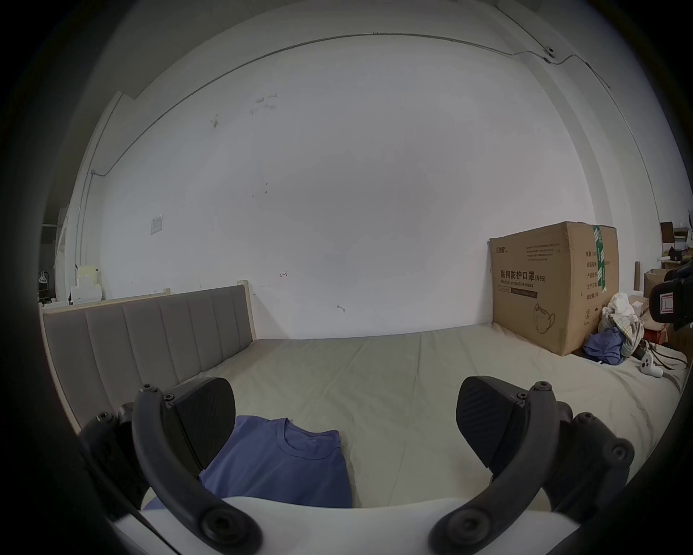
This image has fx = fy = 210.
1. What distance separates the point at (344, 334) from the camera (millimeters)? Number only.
1165
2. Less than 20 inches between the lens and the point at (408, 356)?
nope
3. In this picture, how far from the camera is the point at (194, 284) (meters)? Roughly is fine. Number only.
1.29
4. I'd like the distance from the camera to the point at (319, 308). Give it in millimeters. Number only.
1176
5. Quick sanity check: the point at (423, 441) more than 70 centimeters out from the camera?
nope
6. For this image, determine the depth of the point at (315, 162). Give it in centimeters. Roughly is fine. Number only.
114
